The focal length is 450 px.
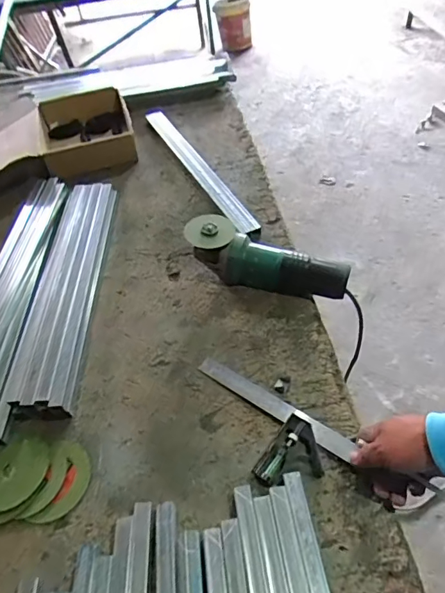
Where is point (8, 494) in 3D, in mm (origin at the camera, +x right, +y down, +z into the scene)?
(-270, 250, 571)

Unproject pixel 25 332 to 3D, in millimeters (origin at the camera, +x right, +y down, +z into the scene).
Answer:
(-305, 55, 699)

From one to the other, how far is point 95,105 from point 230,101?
1.167ft

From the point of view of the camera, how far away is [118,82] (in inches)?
52.87

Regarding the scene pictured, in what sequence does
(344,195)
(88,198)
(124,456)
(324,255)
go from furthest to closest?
(344,195), (324,255), (88,198), (124,456)

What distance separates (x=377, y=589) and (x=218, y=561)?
168 mm

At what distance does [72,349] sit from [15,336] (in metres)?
0.11

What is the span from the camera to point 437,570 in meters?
1.07

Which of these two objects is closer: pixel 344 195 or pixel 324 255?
pixel 324 255

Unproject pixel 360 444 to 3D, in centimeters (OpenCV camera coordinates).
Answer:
(16.7, 17.8, 54.6)

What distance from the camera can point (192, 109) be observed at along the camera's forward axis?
3.800 feet

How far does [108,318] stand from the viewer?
2.477 feet

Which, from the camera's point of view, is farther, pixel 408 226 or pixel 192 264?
pixel 408 226

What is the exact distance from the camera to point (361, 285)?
167.3 centimetres

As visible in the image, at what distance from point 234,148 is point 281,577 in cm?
85.1

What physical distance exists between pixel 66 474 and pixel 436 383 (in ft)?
3.88

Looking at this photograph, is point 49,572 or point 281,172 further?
point 281,172

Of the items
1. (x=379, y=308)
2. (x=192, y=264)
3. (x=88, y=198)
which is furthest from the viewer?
(x=379, y=308)

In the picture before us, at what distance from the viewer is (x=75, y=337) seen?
67.4cm

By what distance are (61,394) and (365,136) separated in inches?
85.17

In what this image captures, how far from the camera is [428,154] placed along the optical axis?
7.046 ft

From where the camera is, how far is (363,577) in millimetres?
483

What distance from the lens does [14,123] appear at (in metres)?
1.13
